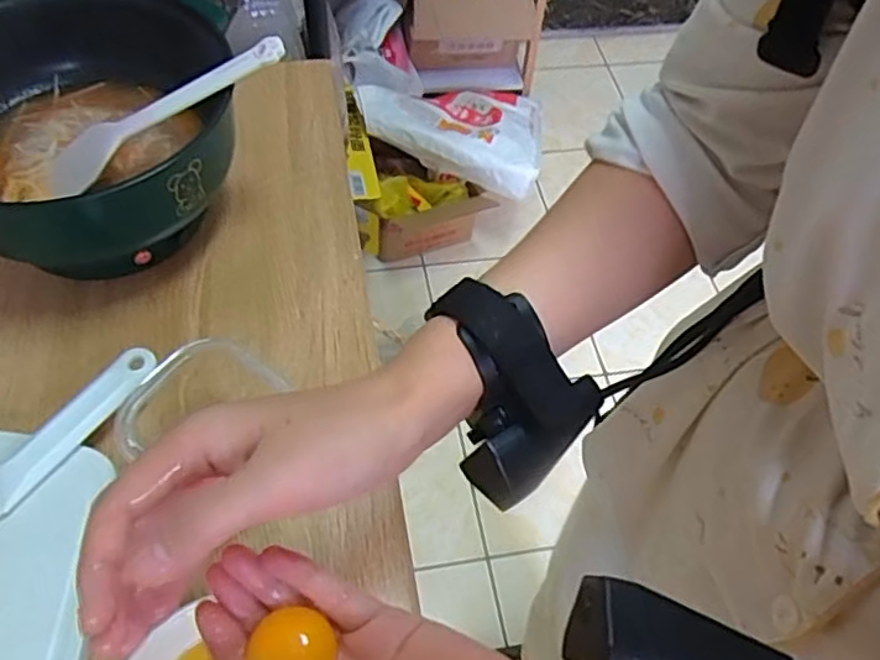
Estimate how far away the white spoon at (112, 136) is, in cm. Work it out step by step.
Edges: (49, 192), (278, 37)
Real span parallel to the image plane ≈ 18.6 cm
Span in the image = √((278 - 49)² + (192 - 37)²) = 277 px
Focal length ≈ 720 px
Depth = focal length × real span / span in the image = 720 × 18.6 / 277 = 48.3 cm
